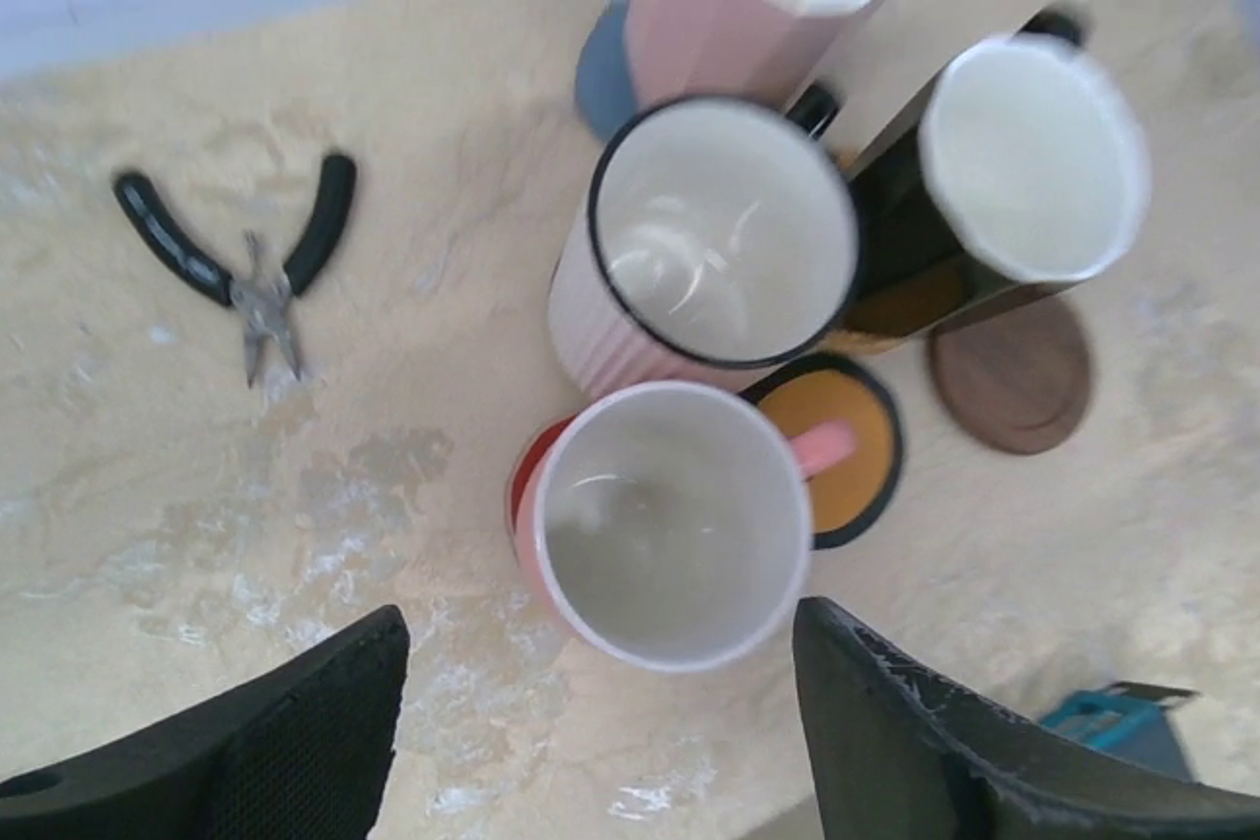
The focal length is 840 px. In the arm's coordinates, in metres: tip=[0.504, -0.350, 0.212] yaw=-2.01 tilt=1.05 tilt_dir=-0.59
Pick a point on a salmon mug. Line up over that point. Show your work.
Salmon mug: at (658, 496)
Where the gripper would land: (507, 628)
Offset right in the picture ≈ 0.056 m
Offset up in the picture ≈ 0.052 m
Picture right, in the arm's axes = (cos(yaw), sin(yaw)) = (cos(-2.01), sin(-2.01)) = (-0.425, -0.905)
Picture up, in the arm's axes = (-sin(yaw), cos(yaw)) = (0.905, -0.425)
Move = offset right × picture right + offset up × picture up = 0.056 × (-0.425, -0.905) + 0.052 × (0.905, -0.425) = (0.023, -0.073) m
Target = tip + move = (0.504, -0.350) + (0.023, -0.073) = (0.527, -0.423) m
Distance to move = √(0.023² + (-0.073)²) = 0.077 m
Lined up before the move (within 0.02 m)? 0.077 ≥ 0.02, so no
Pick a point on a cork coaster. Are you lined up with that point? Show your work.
Cork coaster: at (1012, 370)
Where the gripper would land: (507, 628)
Offset right in the picture ≈ 0.229 m
Offset up in the picture ≈ 0.120 m
Picture right, in the arm's axes = (cos(yaw), sin(yaw)) = (cos(-2.01), sin(-2.01)) = (-0.425, -0.905)
Picture up, in the arm's axes = (-sin(yaw), cos(yaw)) = (0.905, -0.425)
Move = offset right × picture right + offset up × picture up = 0.229 × (-0.425, -0.905) + 0.120 × (0.905, -0.425) = (0.011, -0.258) m
Target = tip + move = (0.504, -0.350) + (0.011, -0.258) = (0.515, -0.608) m
Distance to move = √(0.011² + (-0.258)²) = 0.258 m
Lined up (within 0.02 m)? 0.258 ≥ 0.02, so no
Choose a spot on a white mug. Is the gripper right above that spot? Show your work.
White mug: at (702, 277)
Where the gripper would land: (507, 628)
Offset right in the picture ≈ 0.062 m
Offset up in the picture ≈ 0.127 m
Picture right, in the arm's axes = (cos(yaw), sin(yaw)) = (cos(-2.01), sin(-2.01)) = (-0.425, -0.905)
Picture up, in the arm's axes = (-sin(yaw), cos(yaw)) = (0.905, -0.425)
Move = offset right × picture right + offset up × picture up = 0.062 × (-0.425, -0.905) + 0.127 × (0.905, -0.425) = (0.089, -0.110) m
Target = tip + move = (0.504, -0.350) + (0.089, -0.110) = (0.593, -0.460) m
Distance to move = √(0.089² + (-0.110)²) = 0.141 m
Lined up (within 0.02 m)? 0.141 ≥ 0.02, so no
